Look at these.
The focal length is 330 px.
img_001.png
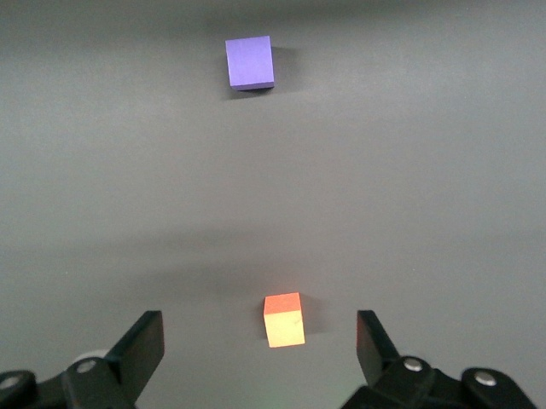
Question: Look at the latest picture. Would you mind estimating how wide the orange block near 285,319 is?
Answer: About 6.5 centimetres.

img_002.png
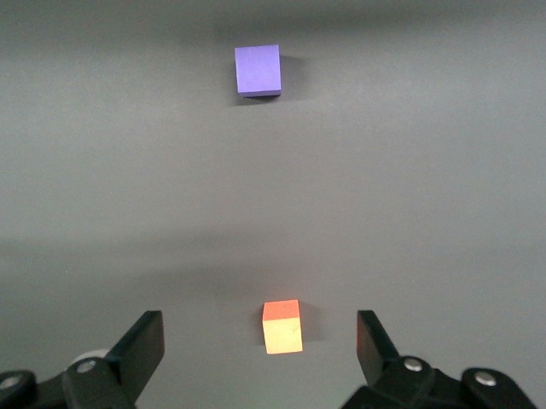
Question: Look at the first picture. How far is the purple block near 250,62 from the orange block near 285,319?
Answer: Just about 40.1 centimetres.

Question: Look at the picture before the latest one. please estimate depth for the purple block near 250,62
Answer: About 45.7 centimetres from the camera.

